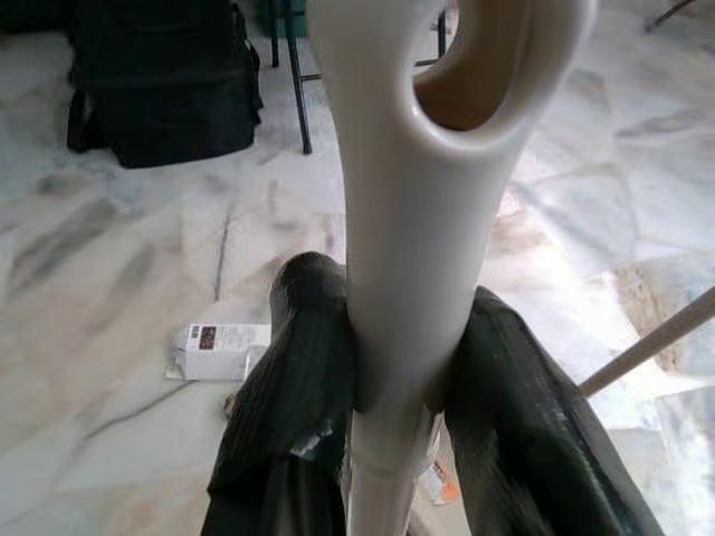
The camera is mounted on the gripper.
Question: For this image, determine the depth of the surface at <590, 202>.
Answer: 117.1 cm

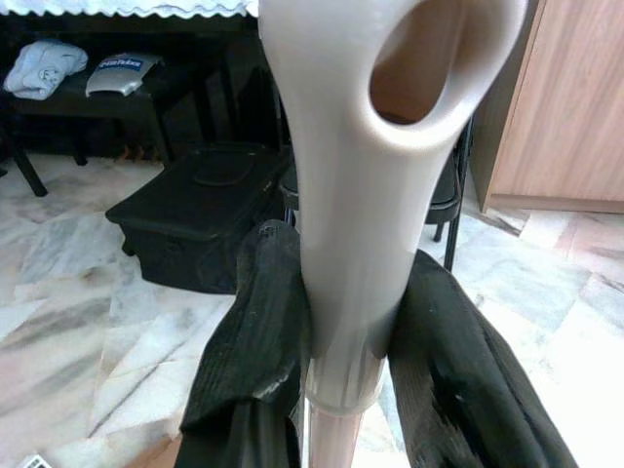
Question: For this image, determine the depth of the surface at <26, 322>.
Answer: 104.9 cm

